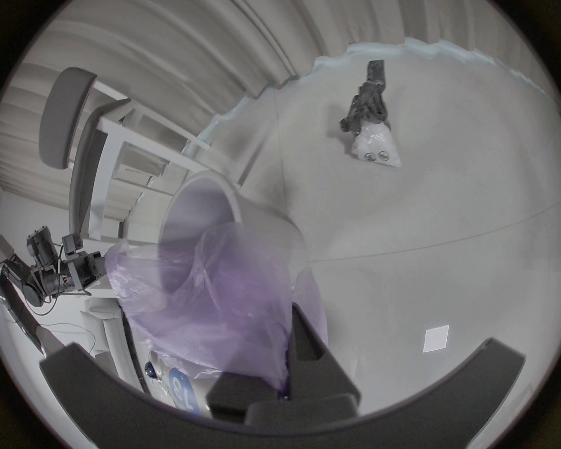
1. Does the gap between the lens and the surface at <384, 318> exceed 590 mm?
no
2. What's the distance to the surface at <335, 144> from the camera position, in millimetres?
About 352 mm.
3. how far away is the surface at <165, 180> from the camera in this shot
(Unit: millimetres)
It's 935 mm away.
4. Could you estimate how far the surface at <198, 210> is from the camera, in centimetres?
It's 26.9 cm away.
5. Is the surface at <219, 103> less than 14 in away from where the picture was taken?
no
